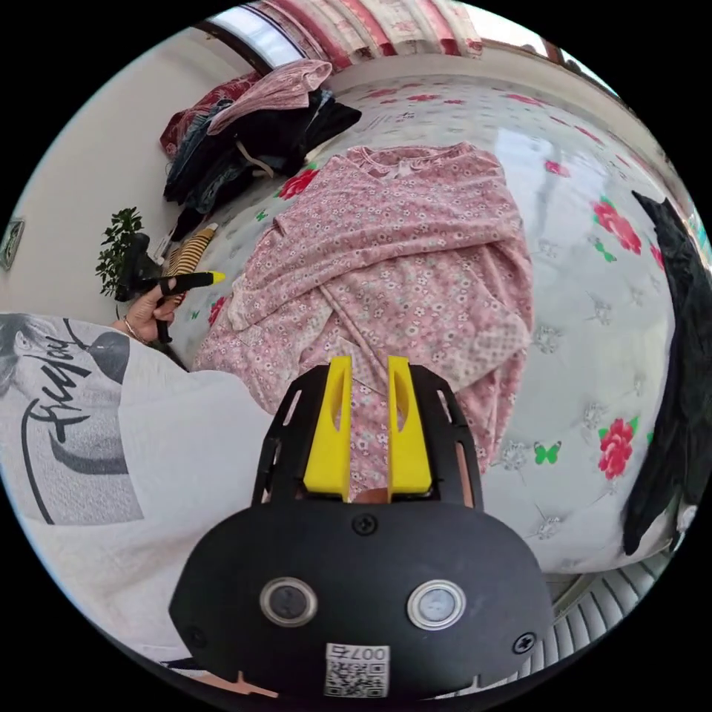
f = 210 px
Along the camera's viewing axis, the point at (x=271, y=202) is 18.2 inches out.
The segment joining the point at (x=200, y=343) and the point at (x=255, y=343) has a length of 8.9 inches.
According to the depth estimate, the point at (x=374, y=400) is 9.3 inches from the camera.
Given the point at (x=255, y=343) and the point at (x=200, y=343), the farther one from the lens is the point at (x=200, y=343).
